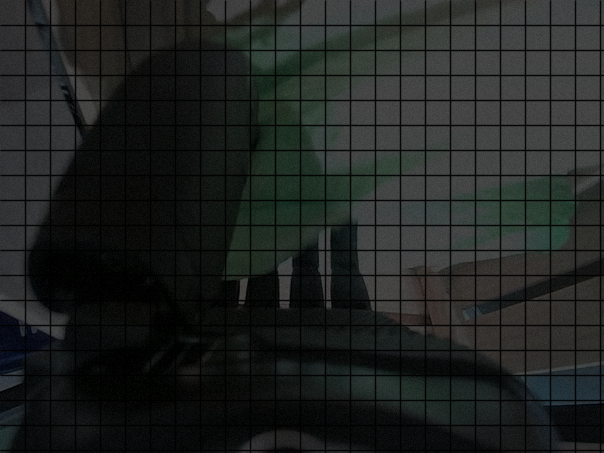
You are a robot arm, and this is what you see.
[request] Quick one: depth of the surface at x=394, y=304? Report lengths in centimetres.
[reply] Approximately 38.0 cm
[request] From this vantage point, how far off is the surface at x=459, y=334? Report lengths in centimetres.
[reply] Approximately 33.9 cm
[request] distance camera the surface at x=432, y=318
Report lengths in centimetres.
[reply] Approximately 36.5 cm
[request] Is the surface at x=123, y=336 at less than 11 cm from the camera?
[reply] Yes
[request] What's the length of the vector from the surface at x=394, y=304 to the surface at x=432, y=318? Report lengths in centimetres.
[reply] Approximately 4.6 cm
